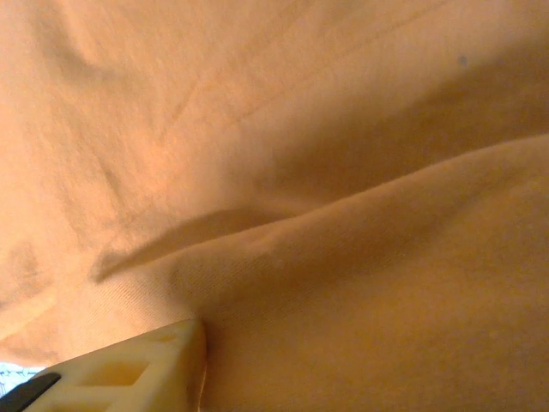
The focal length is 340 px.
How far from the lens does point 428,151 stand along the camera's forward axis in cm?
8.3

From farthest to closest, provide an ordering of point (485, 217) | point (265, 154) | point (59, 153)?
point (59, 153) → point (265, 154) → point (485, 217)

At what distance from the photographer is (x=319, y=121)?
9.0 cm

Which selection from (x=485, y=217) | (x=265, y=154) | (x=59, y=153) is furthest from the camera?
(x=59, y=153)

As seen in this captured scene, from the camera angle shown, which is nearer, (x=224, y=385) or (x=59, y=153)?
(x=224, y=385)

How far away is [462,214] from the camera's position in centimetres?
7.6

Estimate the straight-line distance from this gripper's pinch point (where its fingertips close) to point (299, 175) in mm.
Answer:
44

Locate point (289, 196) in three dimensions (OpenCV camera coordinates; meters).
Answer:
(0.004, -0.002, 0.095)

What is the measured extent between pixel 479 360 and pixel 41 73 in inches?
6.28

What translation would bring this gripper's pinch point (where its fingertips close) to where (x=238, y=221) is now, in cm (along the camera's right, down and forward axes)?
(-1.3, -3.1, 0.8)

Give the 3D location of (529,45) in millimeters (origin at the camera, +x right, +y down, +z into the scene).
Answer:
(56, -36, 74)

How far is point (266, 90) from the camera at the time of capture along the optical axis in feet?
0.312

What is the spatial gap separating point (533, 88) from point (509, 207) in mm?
28

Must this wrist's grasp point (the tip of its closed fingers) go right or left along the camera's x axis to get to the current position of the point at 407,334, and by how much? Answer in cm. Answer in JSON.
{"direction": "right", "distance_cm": 2.8}

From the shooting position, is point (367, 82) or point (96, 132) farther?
point (96, 132)

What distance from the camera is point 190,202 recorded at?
0.106 metres

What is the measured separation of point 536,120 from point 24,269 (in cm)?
17.9

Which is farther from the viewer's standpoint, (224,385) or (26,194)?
(26,194)

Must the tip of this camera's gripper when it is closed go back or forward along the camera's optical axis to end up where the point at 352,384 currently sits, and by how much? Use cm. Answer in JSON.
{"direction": "back", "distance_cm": 1.8}

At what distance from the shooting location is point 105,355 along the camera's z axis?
0.071 meters

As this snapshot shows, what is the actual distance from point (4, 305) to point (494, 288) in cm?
17.9

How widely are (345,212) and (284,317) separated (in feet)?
0.103

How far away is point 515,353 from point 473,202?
3.2 centimetres

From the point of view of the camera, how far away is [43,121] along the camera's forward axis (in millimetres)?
123

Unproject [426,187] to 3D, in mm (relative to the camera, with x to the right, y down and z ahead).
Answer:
(35, -4, 77)

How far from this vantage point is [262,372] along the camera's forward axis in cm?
8.4

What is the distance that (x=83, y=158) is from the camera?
11.9cm
